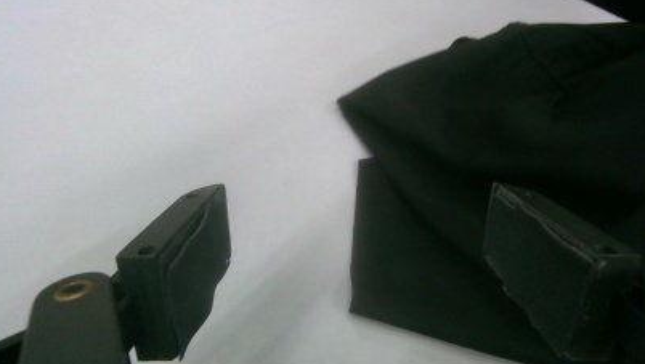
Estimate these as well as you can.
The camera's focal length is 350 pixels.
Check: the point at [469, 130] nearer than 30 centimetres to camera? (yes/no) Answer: yes
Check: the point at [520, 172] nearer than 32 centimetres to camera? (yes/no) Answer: yes
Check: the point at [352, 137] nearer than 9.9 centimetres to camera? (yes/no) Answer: no
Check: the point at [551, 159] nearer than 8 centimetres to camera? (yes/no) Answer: no
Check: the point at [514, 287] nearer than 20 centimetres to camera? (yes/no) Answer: yes
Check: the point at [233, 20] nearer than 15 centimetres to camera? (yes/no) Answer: no
